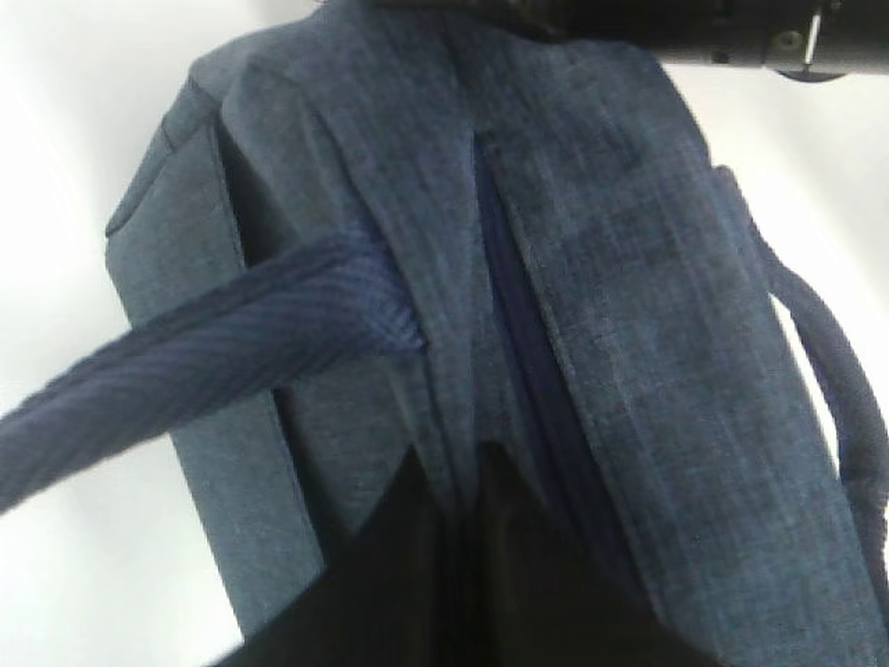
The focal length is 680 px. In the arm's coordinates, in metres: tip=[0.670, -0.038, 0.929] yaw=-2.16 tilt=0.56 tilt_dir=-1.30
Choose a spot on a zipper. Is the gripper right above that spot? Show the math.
Zipper: pixel (521, 349)
Spot straight below the gripper: (301, 409)
Error right in the picture ≈ 0.005 m
Error up in the picture ≈ 0.025 m
Picture right, in the arm's axes = (cos(yaw), sin(yaw)) = (cos(-2.16), sin(-2.16)) = (-0.556, -0.831)
Picture up, in the arm's axes = (-sin(yaw), cos(yaw)) = (0.831, -0.556)
Move = error right × picture right + error up × picture up = 0.005 × (-0.556, -0.831) + 0.025 × (0.831, -0.556) = (0.018, -0.018) m
Goal = tip + move = (0.670, -0.038) + (0.018, -0.018) = (0.688, -0.056) m
Length of the move = √(0.018² + (-0.018)²) = 0.025 m
Lined up (within 0.02 m)? 0.025 ≥ 0.02, so no
